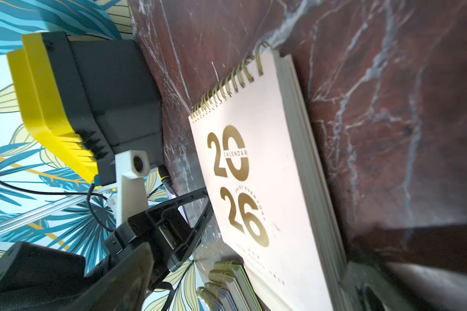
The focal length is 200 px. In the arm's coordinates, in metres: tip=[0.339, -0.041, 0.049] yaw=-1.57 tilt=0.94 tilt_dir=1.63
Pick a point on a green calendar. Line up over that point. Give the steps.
Green calendar: pixel (247, 293)
Where the gripper would land: (283, 228)
Gap right in the picture ≈ -0.058 m
Gap up in the picture ≈ -0.188 m
Picture right, in the arm's axes = (cos(yaw), sin(yaw)) = (cos(-1.57), sin(-1.57)) = (0.001, -1.000)
Picture up, in the arm's axes = (-sin(yaw), cos(yaw)) = (1.000, 0.001)
Move = gap right × picture right + gap up × picture up = -0.058 × (0.001, -1.000) + (-0.188) × (1.000, 0.001) = (-0.188, 0.058) m
Target = tip + move = (0.339, -0.041) + (-0.188, 0.058) = (0.151, 0.017) m
Length of the move = √((-0.188)² + 0.058²) = 0.197 m
Lined up already (within 0.02 m)? 0.197 ≥ 0.02, so no
